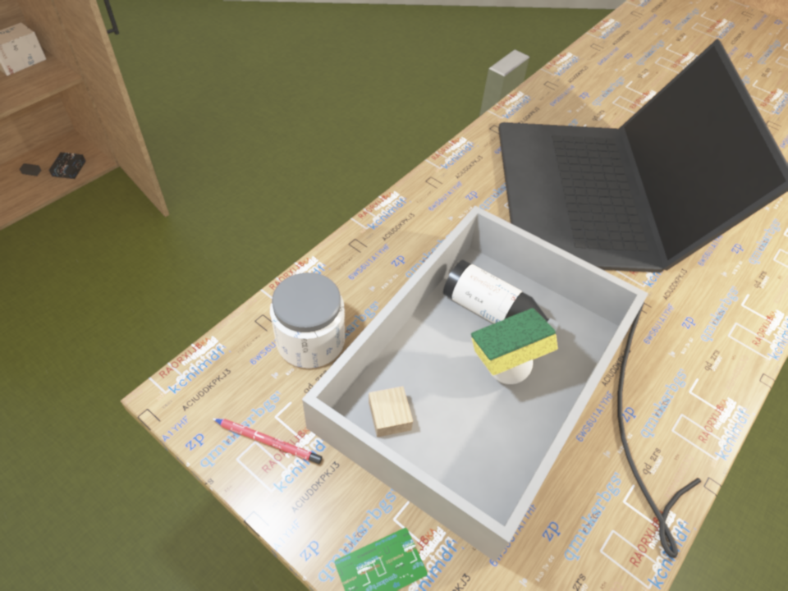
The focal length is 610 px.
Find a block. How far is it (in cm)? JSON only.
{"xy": [390, 411], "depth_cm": 72.3}
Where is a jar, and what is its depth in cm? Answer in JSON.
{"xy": [308, 319], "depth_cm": 71.4}
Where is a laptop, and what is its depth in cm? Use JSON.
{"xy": [648, 172], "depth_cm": 99.6}
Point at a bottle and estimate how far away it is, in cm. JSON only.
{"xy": [488, 294], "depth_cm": 80.2}
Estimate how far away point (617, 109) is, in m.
1.152
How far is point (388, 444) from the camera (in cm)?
72.4
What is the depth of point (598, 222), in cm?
95.3
